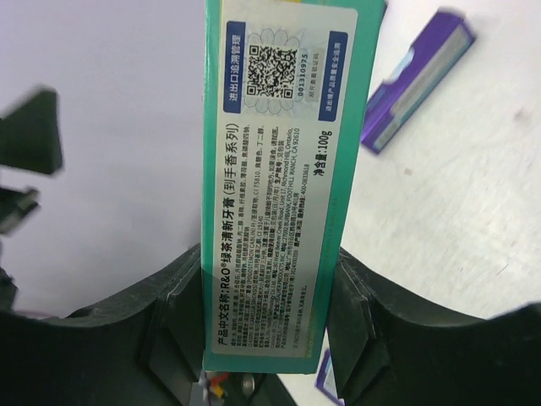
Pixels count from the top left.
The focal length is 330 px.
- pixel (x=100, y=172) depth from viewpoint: 662mm
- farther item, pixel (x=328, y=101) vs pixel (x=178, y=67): pixel (x=178, y=67)
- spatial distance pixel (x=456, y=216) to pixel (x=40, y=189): 689mm
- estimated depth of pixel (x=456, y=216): 365mm
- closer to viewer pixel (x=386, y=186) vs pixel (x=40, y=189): pixel (x=386, y=186)
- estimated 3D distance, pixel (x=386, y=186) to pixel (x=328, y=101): 380mm
